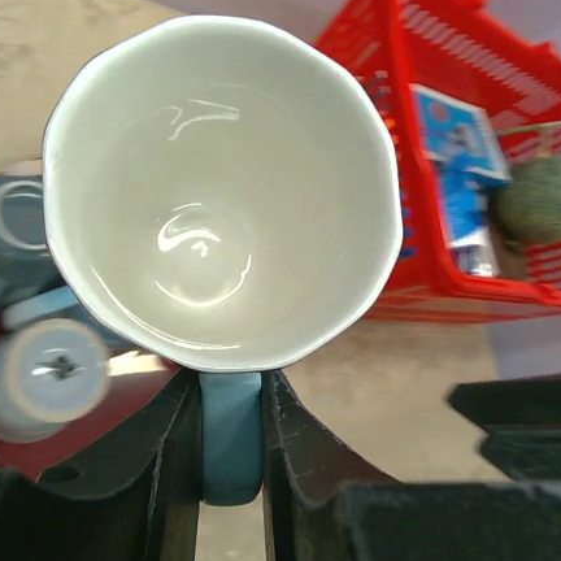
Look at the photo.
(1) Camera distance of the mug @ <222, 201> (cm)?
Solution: I'd say 14.7 cm.
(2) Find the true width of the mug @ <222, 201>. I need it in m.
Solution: Somewhere near 0.078 m.
